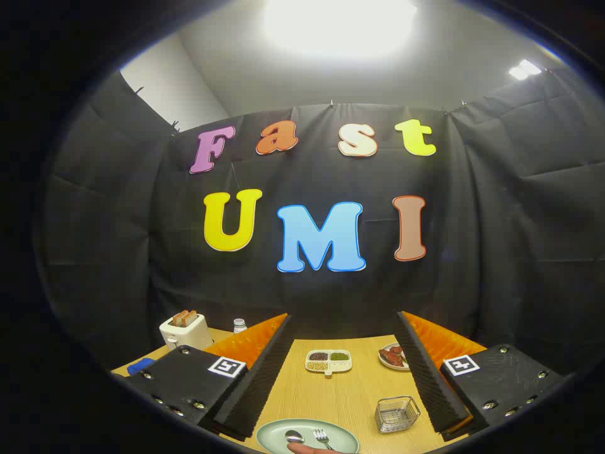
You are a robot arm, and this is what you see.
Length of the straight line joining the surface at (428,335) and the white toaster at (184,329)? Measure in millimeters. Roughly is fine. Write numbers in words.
Six hundred ninety-two millimetres
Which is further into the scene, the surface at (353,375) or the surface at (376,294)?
The surface at (376,294)
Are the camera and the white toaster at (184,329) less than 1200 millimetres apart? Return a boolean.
True
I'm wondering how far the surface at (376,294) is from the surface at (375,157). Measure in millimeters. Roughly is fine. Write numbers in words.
Six hundred thirty-four millimetres
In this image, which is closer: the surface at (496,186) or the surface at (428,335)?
The surface at (428,335)
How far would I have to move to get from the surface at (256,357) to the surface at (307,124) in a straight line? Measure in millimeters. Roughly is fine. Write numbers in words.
Nine hundred fifty-one millimetres
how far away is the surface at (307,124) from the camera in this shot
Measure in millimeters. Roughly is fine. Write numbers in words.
Eight hundred twenty-four millimetres
